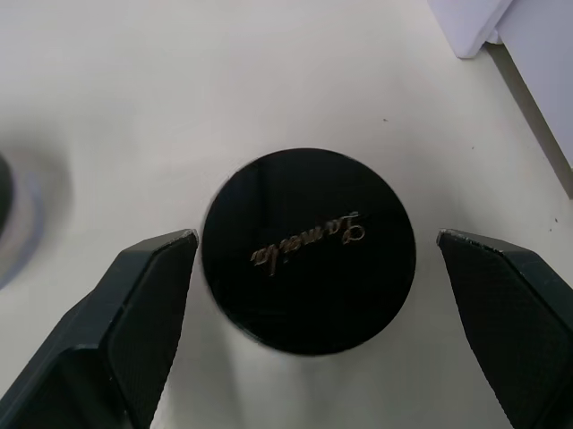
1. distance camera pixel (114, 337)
Pixel (114, 337) sits about 0.056 meters away.
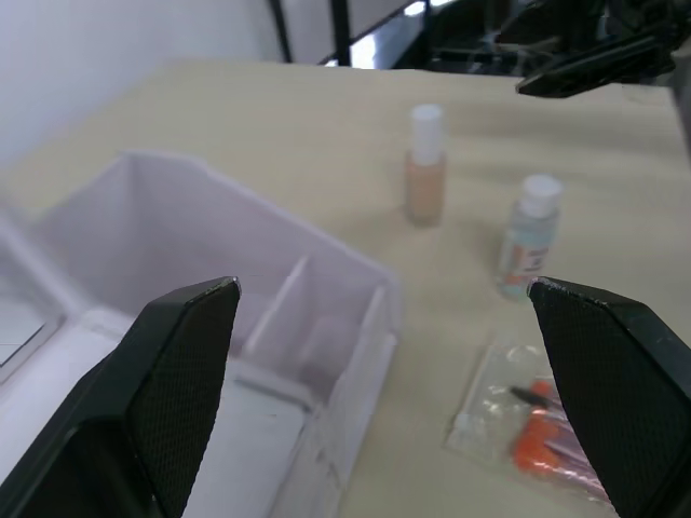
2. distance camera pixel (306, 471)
Pixel (306, 471) sits about 0.163 meters away.
